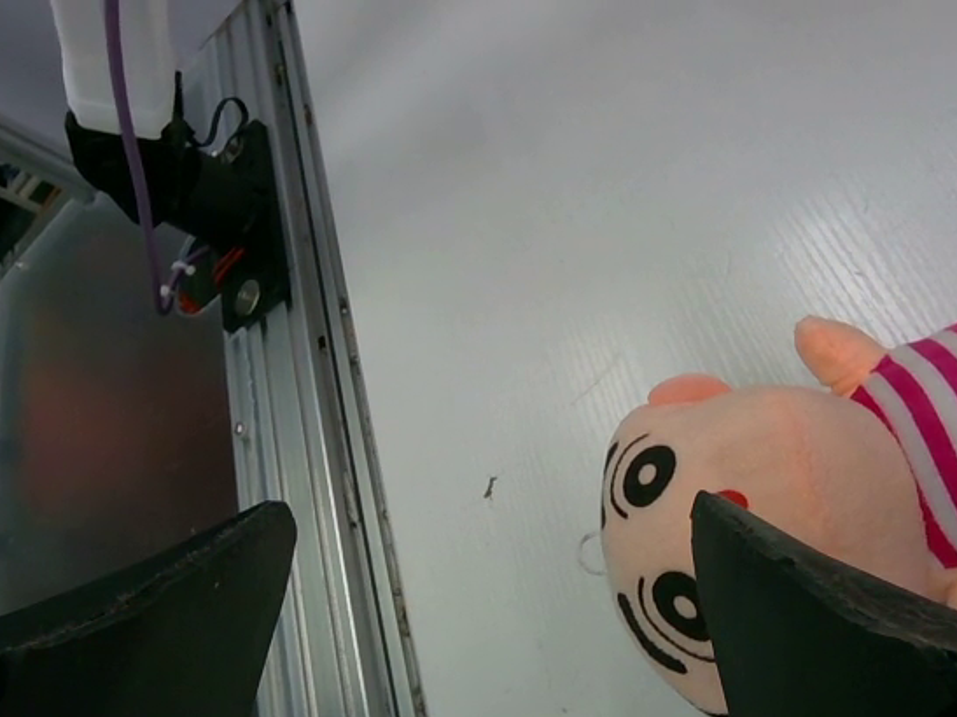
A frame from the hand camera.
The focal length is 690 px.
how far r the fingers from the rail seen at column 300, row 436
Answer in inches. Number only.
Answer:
13.6
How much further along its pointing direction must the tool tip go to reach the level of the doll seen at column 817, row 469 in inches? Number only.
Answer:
1.2
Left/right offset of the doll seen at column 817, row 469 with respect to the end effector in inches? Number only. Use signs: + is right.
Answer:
3.5
